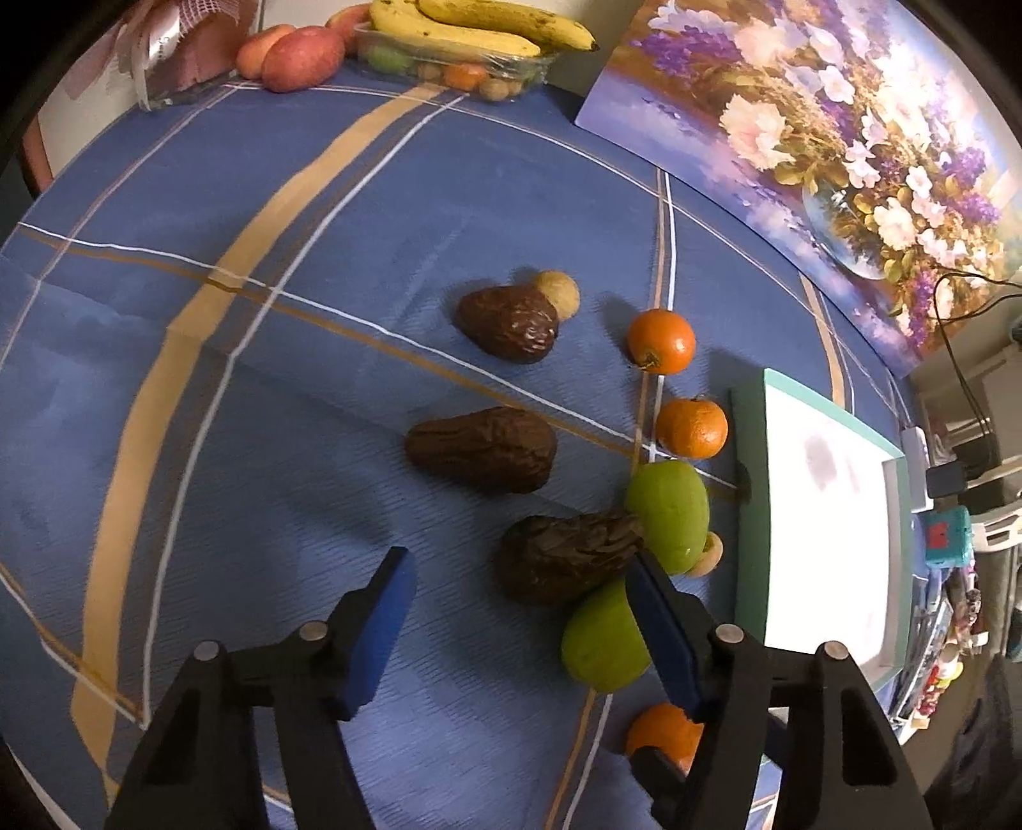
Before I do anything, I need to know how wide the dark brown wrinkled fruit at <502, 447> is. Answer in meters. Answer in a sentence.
The estimated width of the dark brown wrinkled fruit at <502, 447> is 0.029 metres.
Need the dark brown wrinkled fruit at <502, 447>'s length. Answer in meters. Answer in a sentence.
Based on the photo, the length of the dark brown wrinkled fruit at <502, 447> is estimated at 0.056 metres.
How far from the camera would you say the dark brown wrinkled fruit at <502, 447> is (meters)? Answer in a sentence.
The camera sees the dark brown wrinkled fruit at <502, 447> at a depth of 0.139 metres.
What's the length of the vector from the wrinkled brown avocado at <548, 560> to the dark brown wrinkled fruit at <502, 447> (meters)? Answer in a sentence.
Measured in 3D, the distance from the wrinkled brown avocado at <548, 560> to the dark brown wrinkled fruit at <502, 447> is 0.042 metres.
